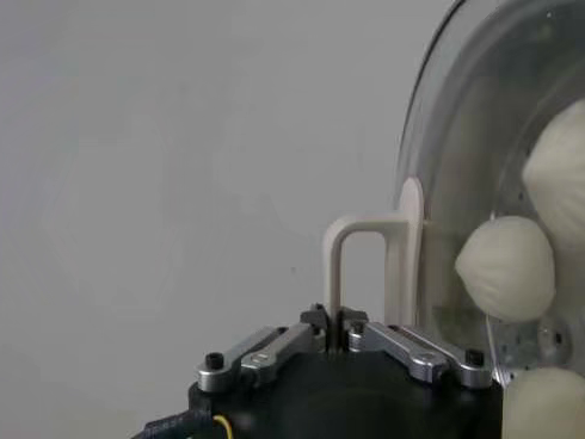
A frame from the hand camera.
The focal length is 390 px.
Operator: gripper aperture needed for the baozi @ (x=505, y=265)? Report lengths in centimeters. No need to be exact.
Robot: It measures about 6 cm.
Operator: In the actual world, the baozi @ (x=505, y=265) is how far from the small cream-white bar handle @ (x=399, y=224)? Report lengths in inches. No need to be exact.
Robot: 3 in or so.
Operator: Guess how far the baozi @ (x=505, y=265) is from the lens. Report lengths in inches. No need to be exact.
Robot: Maybe 10 in.
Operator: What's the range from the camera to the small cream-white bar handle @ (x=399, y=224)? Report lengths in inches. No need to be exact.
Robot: Roughly 9 in from the viewpoint.
